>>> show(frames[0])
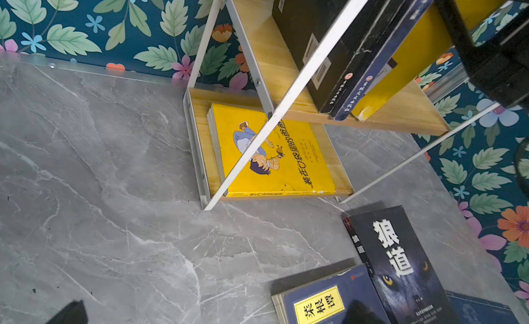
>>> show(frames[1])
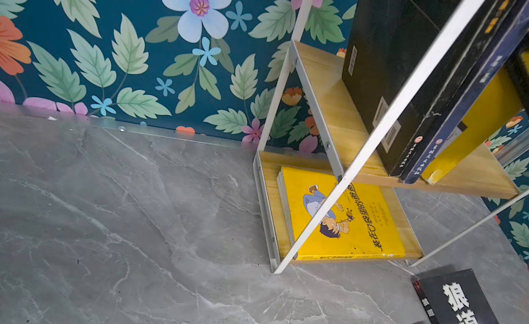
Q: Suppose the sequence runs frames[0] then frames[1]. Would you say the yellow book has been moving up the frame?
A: no
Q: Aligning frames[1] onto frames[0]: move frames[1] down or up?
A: up
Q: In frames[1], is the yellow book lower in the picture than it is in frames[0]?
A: yes
